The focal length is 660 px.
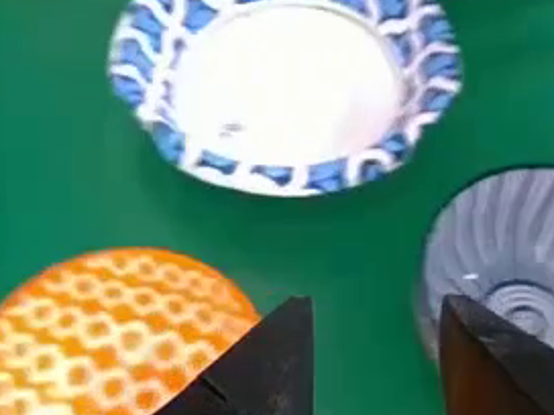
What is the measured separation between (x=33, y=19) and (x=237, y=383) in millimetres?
413

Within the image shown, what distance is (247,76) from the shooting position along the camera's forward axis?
395 mm

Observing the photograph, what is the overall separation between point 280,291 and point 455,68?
148 millimetres

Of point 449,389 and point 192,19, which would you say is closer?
point 449,389

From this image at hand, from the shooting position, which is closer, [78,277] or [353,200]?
[78,277]

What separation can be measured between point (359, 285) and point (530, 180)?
96mm

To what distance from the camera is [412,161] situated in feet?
1.200

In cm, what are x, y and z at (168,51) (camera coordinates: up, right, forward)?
(8.8, -6.1, 38.3)

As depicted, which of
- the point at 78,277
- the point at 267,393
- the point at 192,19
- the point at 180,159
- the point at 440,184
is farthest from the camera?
the point at 192,19

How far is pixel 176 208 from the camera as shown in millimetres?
355

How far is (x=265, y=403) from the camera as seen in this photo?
0.069 metres

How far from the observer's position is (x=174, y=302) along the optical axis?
26.6cm

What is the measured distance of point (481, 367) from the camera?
0.280 ft

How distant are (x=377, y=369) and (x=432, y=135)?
0.142m

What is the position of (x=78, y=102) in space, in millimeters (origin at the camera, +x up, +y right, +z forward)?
(61, -114, 396)

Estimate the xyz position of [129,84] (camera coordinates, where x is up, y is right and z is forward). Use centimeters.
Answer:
(6.3, -7.4, 34.6)

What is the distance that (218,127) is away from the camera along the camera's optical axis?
37.8cm

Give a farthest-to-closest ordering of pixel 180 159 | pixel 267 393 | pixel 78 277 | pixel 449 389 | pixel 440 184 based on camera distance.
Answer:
pixel 440 184
pixel 180 159
pixel 78 277
pixel 449 389
pixel 267 393

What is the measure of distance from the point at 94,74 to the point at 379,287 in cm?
21.5

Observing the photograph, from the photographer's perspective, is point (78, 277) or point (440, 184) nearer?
point (78, 277)

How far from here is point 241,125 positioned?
0.379 meters

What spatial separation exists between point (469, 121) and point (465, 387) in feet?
1.017

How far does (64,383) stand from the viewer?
0.251 metres
